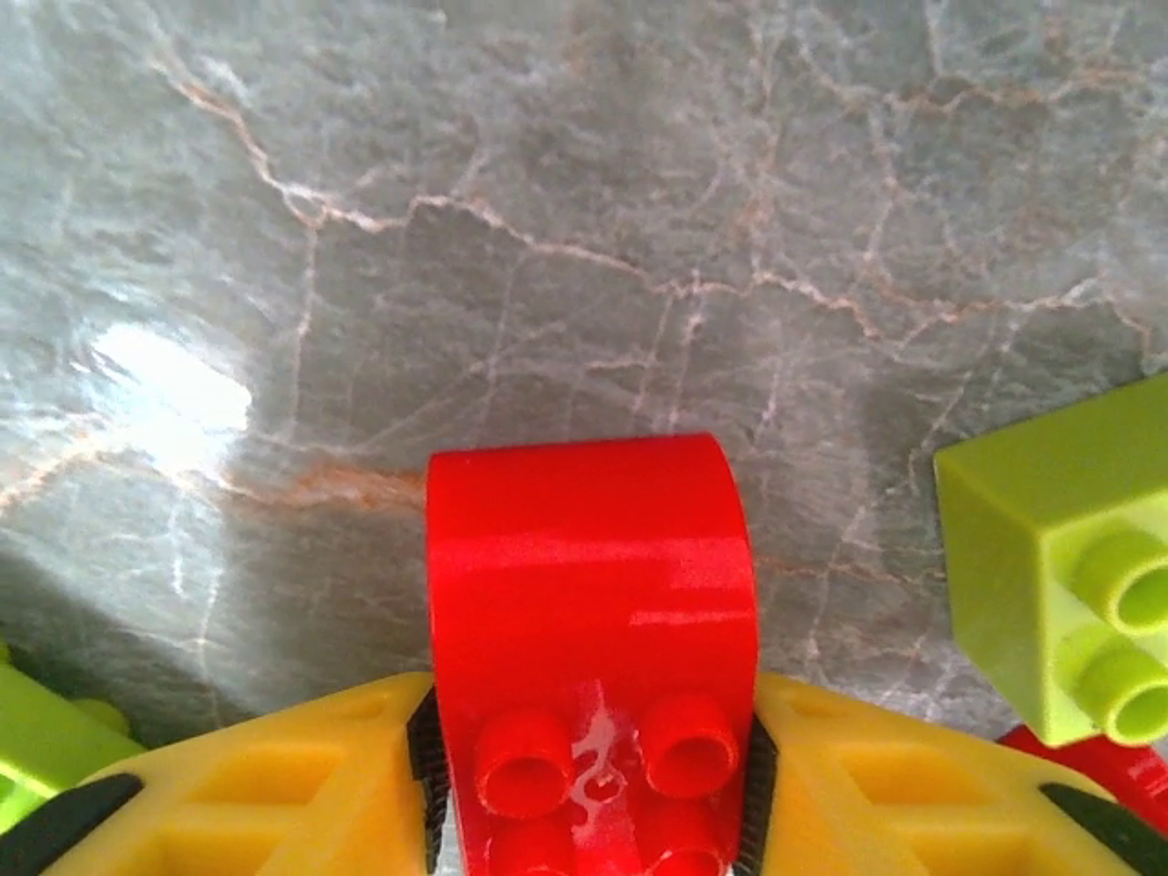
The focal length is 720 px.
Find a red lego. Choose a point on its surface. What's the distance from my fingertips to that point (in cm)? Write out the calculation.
Where the fingertips would meet: at (584, 705), depth ≈ 9.4 cm
Red lego: at (594, 610), depth ≈ 7.3 cm
Ahead = object depth - fingertip depth = 7.3 - 9.4 = -2.1 cm
Right of the fingertips ≈ 0.1 cm
Down from the fingertips ≈ -1.7 cm
Total distance = √(ahead² + right² + down²) = √((-2.1)² + 0.1² + (-1.7)²) = 2.7 cm
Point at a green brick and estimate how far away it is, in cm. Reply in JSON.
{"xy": [1052, 500], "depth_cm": 7.2}
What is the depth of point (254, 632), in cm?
8.5
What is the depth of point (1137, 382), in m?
0.085
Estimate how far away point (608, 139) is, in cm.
6.7
